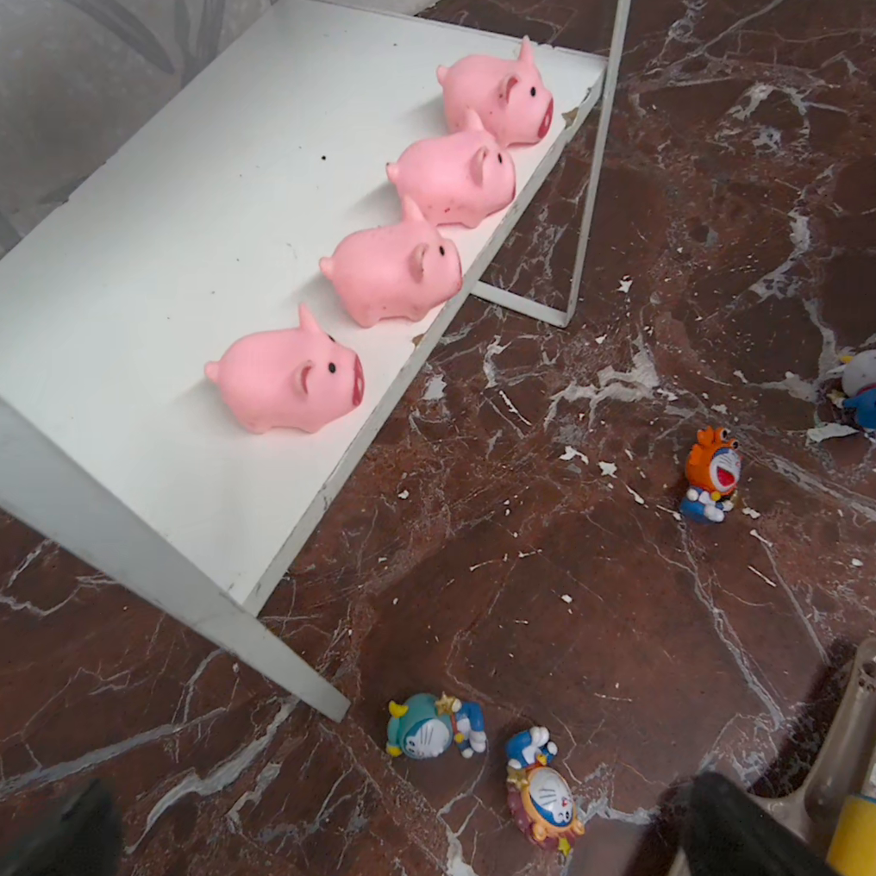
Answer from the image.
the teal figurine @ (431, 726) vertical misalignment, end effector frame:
14cm down.
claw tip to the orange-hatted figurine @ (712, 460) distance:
29cm.
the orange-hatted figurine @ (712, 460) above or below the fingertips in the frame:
Above.
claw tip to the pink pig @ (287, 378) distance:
13cm.
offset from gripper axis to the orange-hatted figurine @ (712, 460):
18cm right and 5cm down.
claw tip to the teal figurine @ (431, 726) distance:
20cm.
